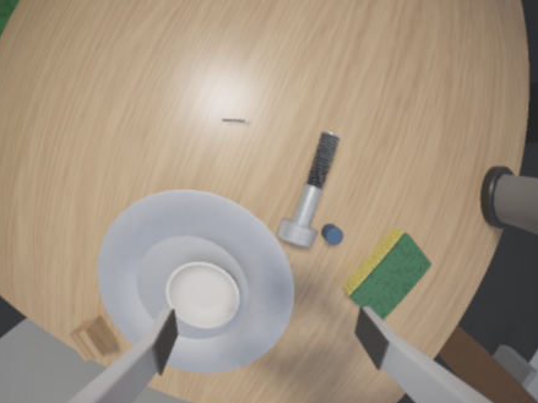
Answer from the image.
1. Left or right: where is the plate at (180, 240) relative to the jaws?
Left.
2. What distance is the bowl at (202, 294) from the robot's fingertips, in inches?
About 6.7 inches.
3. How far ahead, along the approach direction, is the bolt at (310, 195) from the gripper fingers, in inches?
About 4.9 inches.
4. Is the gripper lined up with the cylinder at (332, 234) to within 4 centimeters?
No.
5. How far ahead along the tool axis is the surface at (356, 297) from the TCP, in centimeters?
About 12.1 centimeters.
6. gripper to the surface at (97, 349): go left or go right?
Left.
